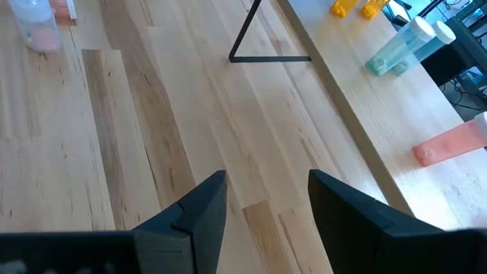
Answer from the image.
Input: Moving the bottle at column 464, row 139 the greatest distance sideways to touch a side border, which border, left or right, would it touch?
Output: left
Input: Viewing this photo on a small screen that starts at the top and scrolls down, which of the white cap at column 445, row 34 or the bottle at column 464, row 139 comes into view first?
Output: the white cap
